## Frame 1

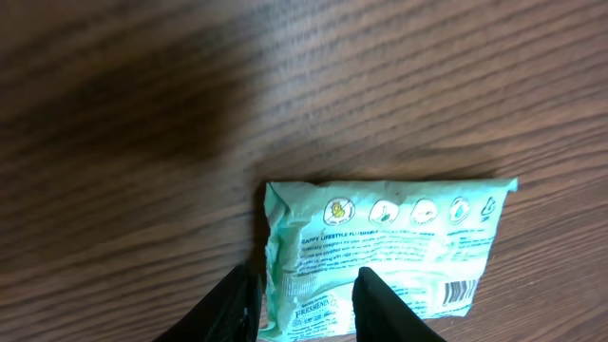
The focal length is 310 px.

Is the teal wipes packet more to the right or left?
right
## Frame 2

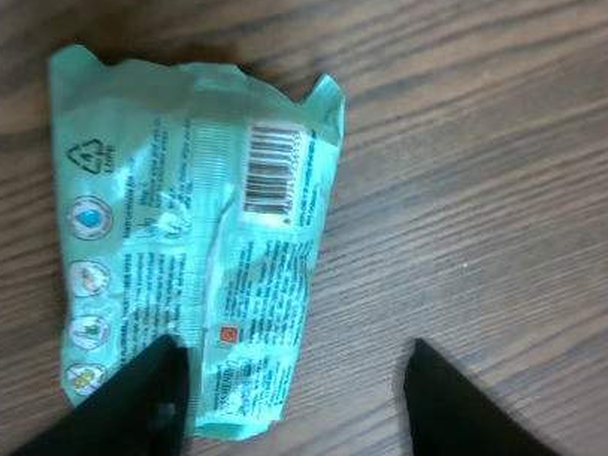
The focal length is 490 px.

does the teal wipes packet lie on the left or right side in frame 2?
left
